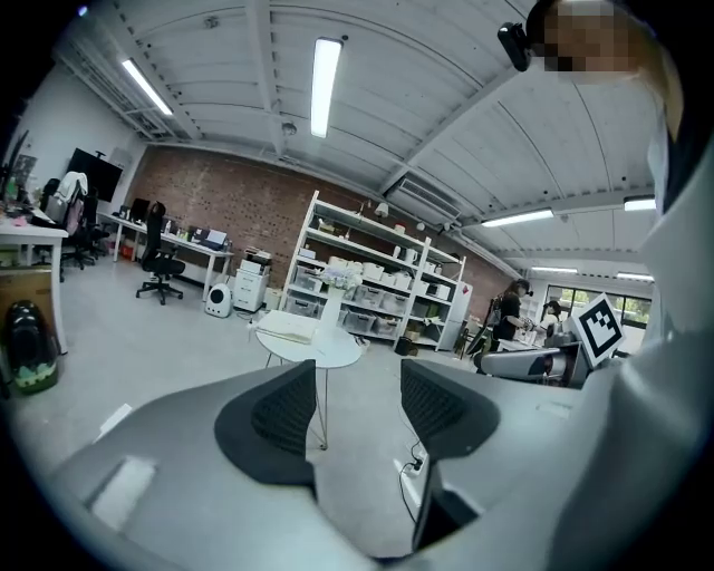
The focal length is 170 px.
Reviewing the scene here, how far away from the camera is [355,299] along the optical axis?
2471 millimetres

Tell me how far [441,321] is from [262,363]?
9.913ft

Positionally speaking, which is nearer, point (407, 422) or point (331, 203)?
point (407, 422)

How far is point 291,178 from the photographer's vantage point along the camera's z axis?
257.2 cm

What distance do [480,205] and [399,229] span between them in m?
1.587

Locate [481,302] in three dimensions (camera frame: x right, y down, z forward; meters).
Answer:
(3.371, 0.588, 4.087)

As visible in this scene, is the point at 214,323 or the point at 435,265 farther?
the point at 435,265

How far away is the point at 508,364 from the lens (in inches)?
5.51

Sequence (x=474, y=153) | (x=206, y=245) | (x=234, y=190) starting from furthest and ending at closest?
(x=234, y=190) → (x=206, y=245) → (x=474, y=153)

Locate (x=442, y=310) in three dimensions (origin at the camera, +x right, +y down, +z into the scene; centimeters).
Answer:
(165.3, 58.3, 317.2)

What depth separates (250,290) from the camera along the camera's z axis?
2.135m

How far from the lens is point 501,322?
1608mm

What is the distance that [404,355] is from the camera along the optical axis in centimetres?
246.0

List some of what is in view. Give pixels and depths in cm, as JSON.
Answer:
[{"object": "bag", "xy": [289, 325], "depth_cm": 74.0}]

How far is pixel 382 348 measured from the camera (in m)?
2.541

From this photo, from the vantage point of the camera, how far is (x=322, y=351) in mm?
622

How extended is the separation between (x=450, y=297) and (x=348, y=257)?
2113 millimetres

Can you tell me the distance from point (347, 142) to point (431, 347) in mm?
3974
